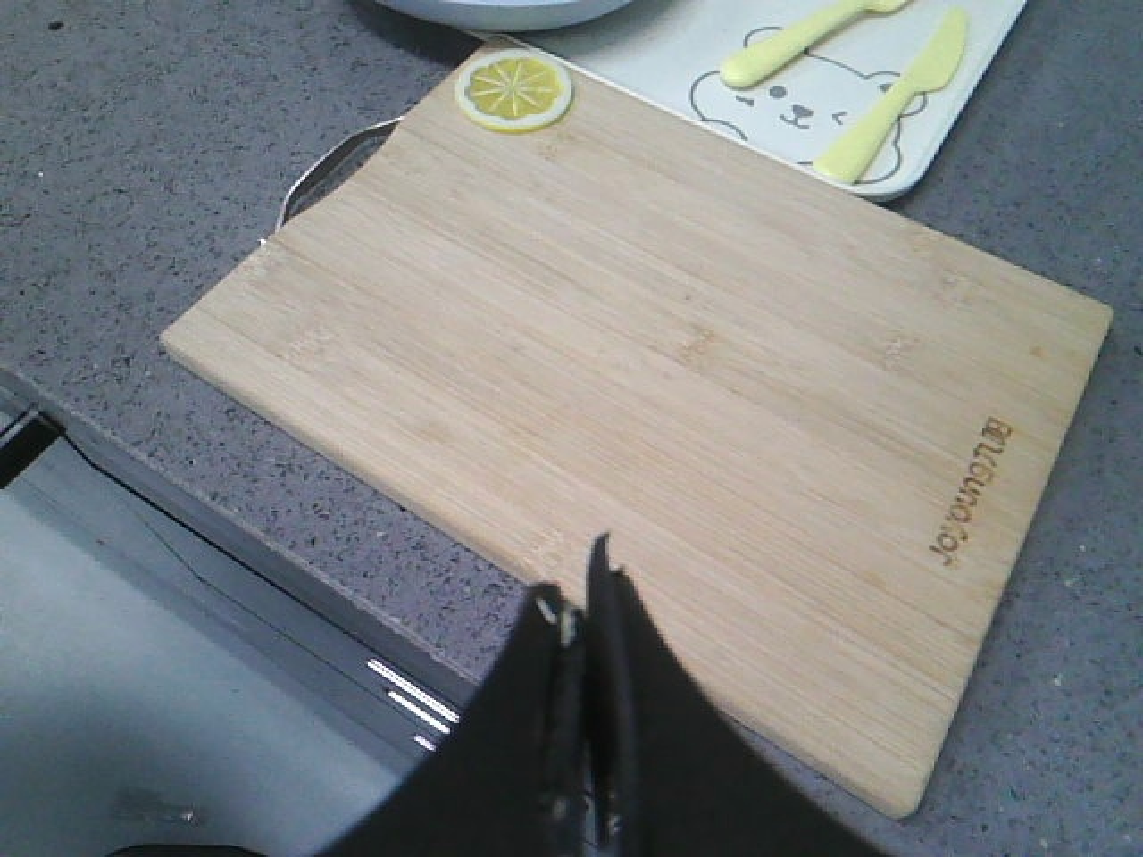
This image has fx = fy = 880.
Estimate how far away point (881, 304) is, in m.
0.381
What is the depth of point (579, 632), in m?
0.098
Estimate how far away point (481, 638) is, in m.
0.318
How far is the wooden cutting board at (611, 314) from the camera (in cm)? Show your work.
True span ~ 32.1 cm
Edges: (370, 161), (1010, 569)
Apparent span = sqrt((1010 - 370)**2 + (569 - 161)**2) = 759 px
Depth = focal length * true span / apparent span = 880 * 32.1 / 759 = 37.2 cm
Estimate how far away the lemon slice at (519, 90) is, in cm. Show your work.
True span ~ 5.8 cm
Edges: (456, 90), (572, 90)
Apparent span = 572 - 456 = 116 px
Depth = focal length * true span / apparent span = 880 * 5.8 / 116 = 44.0 cm
